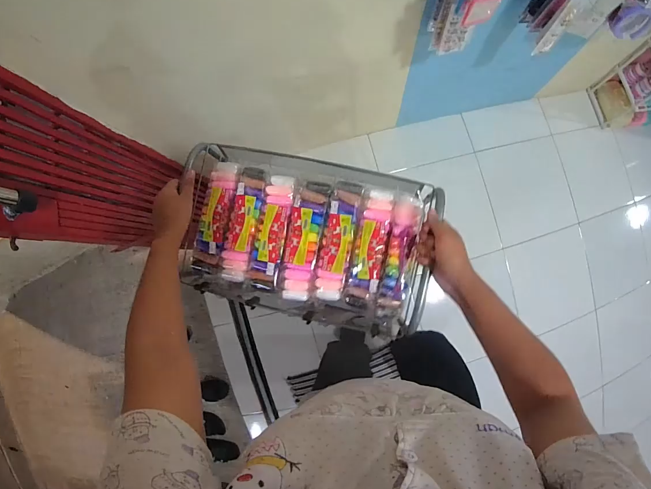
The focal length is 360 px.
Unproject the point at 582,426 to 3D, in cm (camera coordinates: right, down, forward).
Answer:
(28.1, 20.8, 28.0)

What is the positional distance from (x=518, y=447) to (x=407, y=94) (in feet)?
3.396

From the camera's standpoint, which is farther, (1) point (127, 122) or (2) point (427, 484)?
(1) point (127, 122)

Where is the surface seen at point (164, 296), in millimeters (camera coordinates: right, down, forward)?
(-200, 66, 405)

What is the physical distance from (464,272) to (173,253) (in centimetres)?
41.1

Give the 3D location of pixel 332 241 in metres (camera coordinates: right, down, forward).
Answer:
(0.012, -0.006, 0.606)

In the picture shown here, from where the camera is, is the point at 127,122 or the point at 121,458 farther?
the point at 127,122

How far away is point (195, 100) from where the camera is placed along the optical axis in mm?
774

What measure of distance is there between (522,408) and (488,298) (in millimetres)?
153

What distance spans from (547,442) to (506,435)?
0.450ft

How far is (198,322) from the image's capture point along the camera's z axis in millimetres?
1385

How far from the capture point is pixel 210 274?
63.1 centimetres

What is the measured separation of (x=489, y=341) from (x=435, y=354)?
1.264 ft

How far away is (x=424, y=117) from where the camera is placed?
1283 millimetres

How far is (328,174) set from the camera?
612mm

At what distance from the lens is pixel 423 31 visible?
679 mm

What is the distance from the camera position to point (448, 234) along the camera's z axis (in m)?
0.499

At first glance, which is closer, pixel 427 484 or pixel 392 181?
pixel 427 484

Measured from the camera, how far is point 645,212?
4.042 feet

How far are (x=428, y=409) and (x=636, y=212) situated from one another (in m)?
1.723

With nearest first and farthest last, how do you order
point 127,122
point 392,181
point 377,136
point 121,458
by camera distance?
1. point 121,458
2. point 392,181
3. point 127,122
4. point 377,136

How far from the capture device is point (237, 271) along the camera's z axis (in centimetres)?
62.5

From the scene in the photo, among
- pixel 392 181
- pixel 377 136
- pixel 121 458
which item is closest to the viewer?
pixel 121 458
